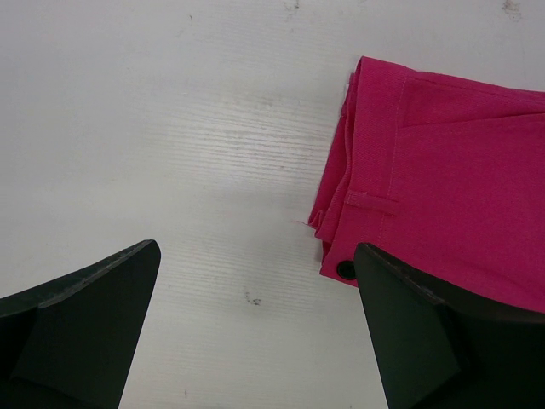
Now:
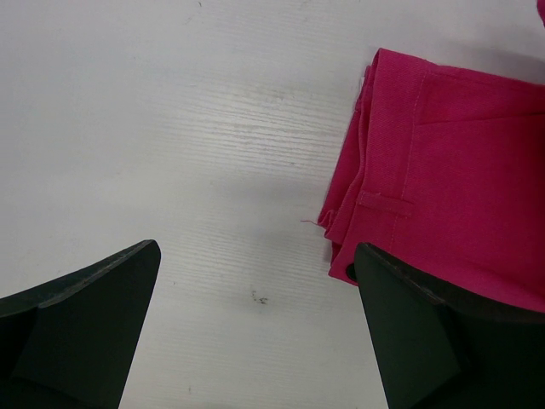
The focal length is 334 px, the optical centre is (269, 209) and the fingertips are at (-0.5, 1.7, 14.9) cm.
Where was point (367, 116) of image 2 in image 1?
[352, 120]
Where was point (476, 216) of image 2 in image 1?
[461, 214]
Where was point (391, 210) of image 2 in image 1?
[377, 209]
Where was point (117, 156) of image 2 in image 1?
[111, 163]
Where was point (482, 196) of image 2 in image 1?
[465, 194]
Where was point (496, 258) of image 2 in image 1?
[482, 255]
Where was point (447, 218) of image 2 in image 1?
[432, 216]
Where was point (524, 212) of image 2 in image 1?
[507, 210]
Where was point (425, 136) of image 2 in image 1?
[408, 138]
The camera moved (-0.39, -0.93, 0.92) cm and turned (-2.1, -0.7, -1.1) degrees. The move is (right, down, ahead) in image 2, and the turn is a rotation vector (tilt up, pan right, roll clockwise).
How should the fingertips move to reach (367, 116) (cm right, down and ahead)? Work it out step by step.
In image 1: (352, 120)
Lens distortion: small
Corrected for the turn = (352, 120) rotated by (2.1, 0.7, 1.1) degrees = (359, 108)
Shift in x = 359 - 367 = -8 px, too small to triangulate
Depth ≈ 27.7 cm
Right of the camera = (x - centre x) · depth / focal length = (367 - 269) · 27.7 / 334 = 8.1 cm
Down from the camera = (y - centre y) · depth / focal length = (116 - 209) · 27.7 / 334 = -7.7 cm
From the fingertips = (right, down, depth) - fingertips = (8.1, -7.7, 27.7) - (-0.5, 1.7, 14.9) = (8.6, -9.4, 12.8) cm
Would closing now pinch that exact spot? no
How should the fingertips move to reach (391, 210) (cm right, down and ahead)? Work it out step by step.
In image 1: (377, 209)
Lens distortion: small
Corrected for the turn = (377, 209) rotated by (2.1, 0.7, 1.1) degrees = (382, 199)
Shift in y = 199 - 210 = -11 px
Pixels from centre = 199 - 209 = -10 px
Depth = (focal length · move down - pixels from centre · move ahead) / shift = (334 · (-0.93) - (-10) · 0.92) / (-11) = (-310.62 - (-9.2)) / (-11) = -301.42 / (-11) = 27.4 cm
Right of the camera = (x - centre x) · depth / focal length = (391 - 269) · 27.4 / 334 = 10.0 cm
Down from the camera = (y - centre y) · depth / focal length = (210 - 209) · 27.4 / 334 = 0.1 cm
From the fingertips = (right, down, depth) - fingertips = (10.0, 0.1, 27.4) - (-0.5, 1.7, 14.9) = (10.5, -1.6, 12.5) cm
Would closing now pinch that exact spot? no
